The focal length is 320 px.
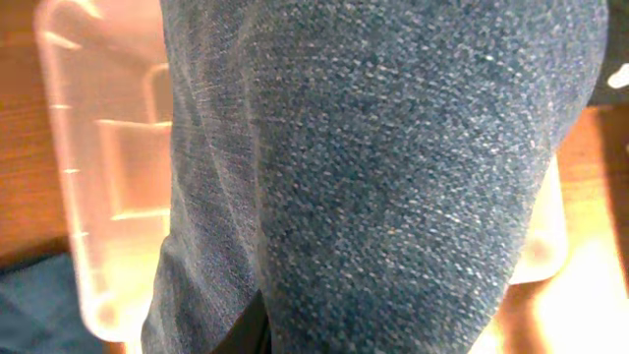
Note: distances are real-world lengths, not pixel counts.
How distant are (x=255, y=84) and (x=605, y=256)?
1.674ft

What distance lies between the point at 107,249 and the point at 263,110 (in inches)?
10.95

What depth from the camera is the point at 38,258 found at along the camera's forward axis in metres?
0.376

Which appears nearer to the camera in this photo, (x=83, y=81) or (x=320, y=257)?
(x=320, y=257)

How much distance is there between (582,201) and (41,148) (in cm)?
66.1

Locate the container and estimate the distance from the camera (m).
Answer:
(99, 167), 0.284 m

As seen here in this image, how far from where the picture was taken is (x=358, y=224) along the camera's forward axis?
0.210 ft

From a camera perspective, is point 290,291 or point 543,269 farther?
point 543,269

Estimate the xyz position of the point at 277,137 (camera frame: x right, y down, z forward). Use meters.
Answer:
(-0.008, -0.009, 0.070)

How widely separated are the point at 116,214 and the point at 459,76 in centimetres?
32.1

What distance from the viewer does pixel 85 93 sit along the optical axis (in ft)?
0.922

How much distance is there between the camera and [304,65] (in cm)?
6.7

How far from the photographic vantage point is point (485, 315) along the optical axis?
0.215ft

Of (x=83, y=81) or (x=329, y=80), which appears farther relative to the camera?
(x=83, y=81)

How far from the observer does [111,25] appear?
0.292m

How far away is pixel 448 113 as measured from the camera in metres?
0.065

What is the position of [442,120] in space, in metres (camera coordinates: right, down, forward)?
(0.026, -0.012, 0.065)

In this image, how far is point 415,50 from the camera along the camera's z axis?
0.064 m
